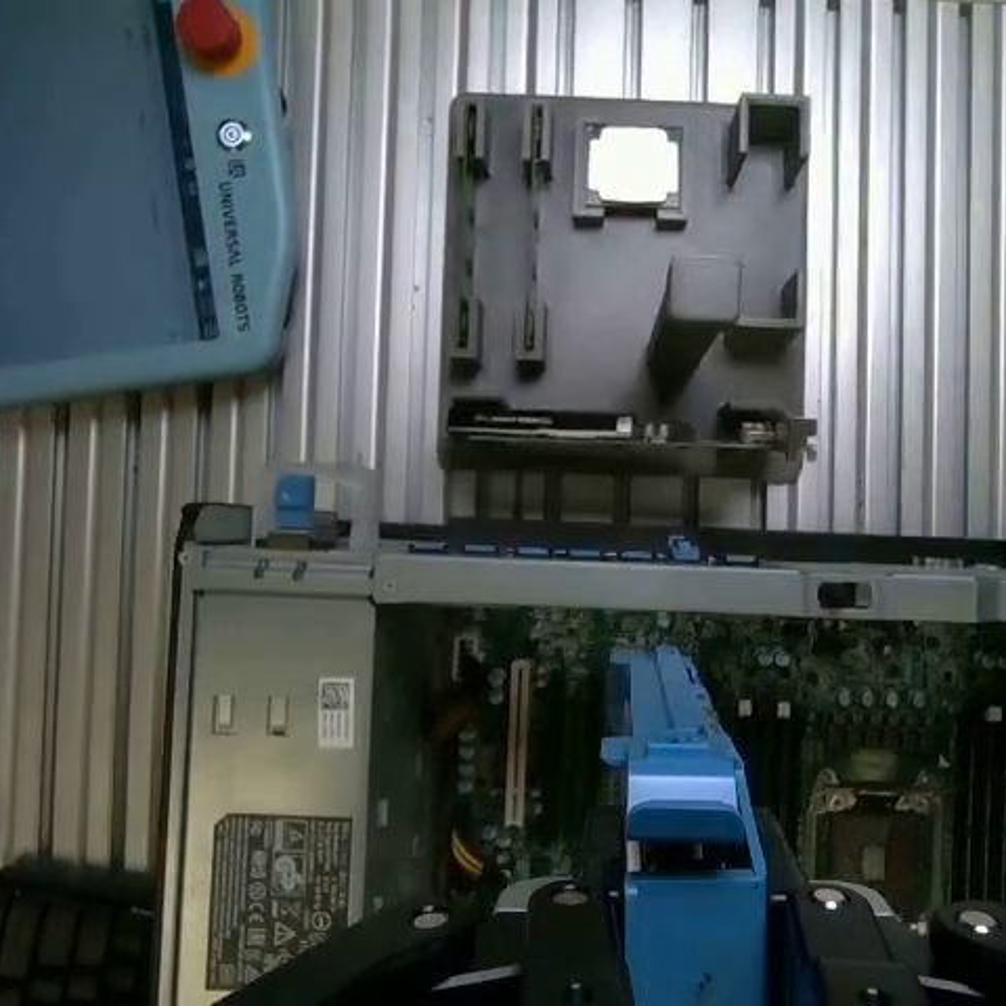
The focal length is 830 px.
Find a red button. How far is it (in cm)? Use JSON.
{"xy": [223, 40], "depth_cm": 41.3}
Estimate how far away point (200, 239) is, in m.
0.435
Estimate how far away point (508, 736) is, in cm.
43.6
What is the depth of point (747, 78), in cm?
47.9
